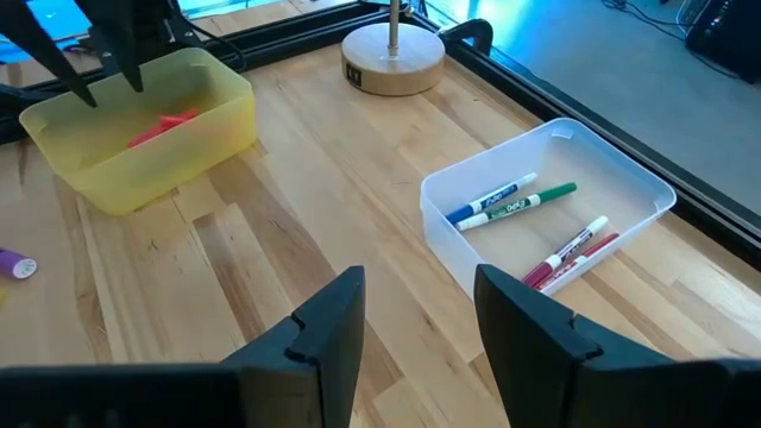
Trimming the image upward from its lower edge, which of the blue marker at (x=508, y=189) or the purple marker at (x=17, y=265) is the last to be trimmed off?
1: the purple marker 2: the blue marker
2
If the aim is to nudge the purple marker at (x=17, y=265) so it ends up nearer the blue marker at (x=508, y=189), should the gripper contact the purple marker at (x=17, y=265) on its left or right side from the camera's perspective?
1: right 2: left
2
After a 90-degree counterclockwise rotation of the image, is the blue marker at (x=508, y=189) positioned below or above the purple marker at (x=17, y=265)?
1: above 2: below
1
